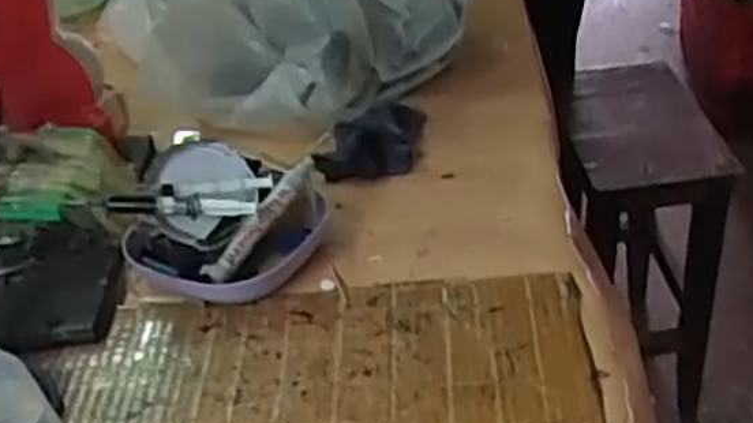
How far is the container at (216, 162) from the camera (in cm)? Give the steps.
Edges: (152, 173), (321, 245)
Actual span ~ 13.6 cm
Apparent span = sqrt((321 - 152)**2 + (245 - 173)**2) = 184 px
Focal length ~ 920 px
Depth = focal length * actual span / apparent span = 920 * 13.6 / 184 = 68.0 cm
